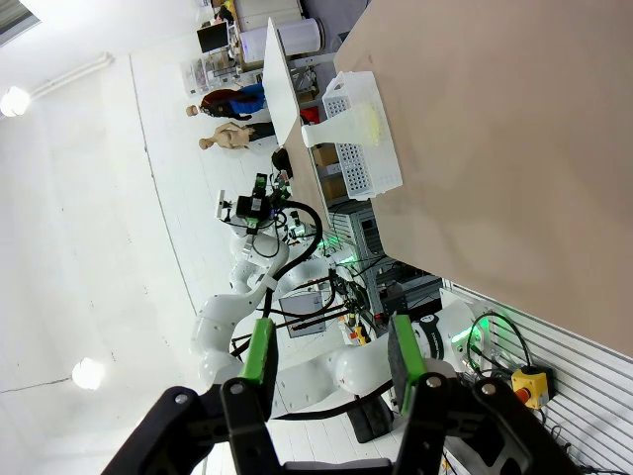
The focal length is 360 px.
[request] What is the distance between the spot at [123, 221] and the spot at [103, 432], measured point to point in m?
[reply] 2.55 m.
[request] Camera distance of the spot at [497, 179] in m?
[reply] 0.46 m.
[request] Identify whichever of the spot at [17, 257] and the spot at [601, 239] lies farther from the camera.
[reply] The spot at [17, 257].
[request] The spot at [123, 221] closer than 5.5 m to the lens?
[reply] Yes.
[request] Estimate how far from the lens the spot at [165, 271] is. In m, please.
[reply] 3.92 m.
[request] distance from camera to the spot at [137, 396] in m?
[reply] 3.86 m.
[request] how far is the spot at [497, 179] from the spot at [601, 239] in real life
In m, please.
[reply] 0.19 m.
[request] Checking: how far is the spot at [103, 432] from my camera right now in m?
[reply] 3.28 m.
